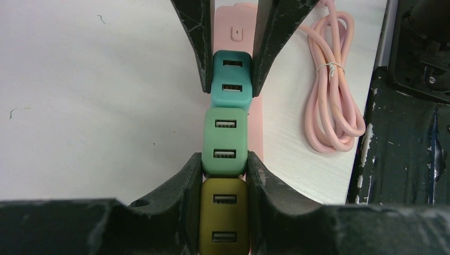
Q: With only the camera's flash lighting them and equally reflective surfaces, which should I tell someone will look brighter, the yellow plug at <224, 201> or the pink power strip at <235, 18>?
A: the yellow plug
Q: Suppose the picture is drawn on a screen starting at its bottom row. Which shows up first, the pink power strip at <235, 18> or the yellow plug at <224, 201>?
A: the yellow plug
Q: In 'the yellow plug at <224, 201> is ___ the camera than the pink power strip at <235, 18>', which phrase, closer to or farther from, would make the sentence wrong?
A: farther from
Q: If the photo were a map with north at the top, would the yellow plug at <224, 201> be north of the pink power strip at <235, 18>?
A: no
